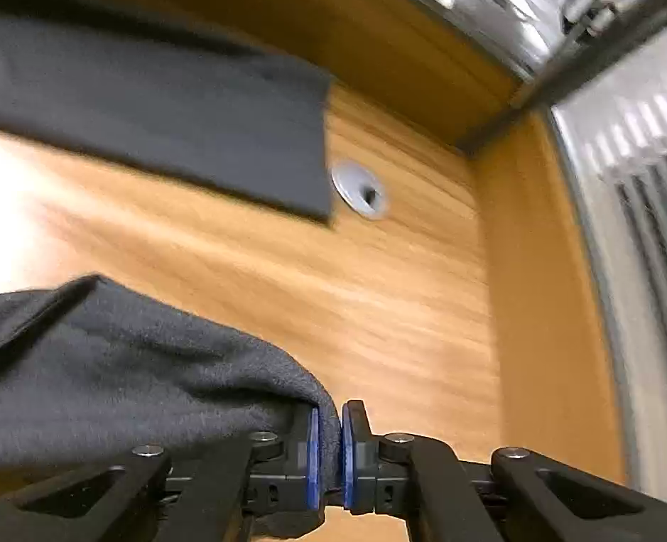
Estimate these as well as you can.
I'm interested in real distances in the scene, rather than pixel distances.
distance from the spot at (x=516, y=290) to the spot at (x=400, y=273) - 12.8 centimeters.
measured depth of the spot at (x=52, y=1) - 32.7 centimeters.
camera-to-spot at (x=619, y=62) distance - 47.3 centimeters.
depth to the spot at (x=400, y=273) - 44.5 centimeters.
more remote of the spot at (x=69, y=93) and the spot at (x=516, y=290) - The spot at (x=516, y=290).
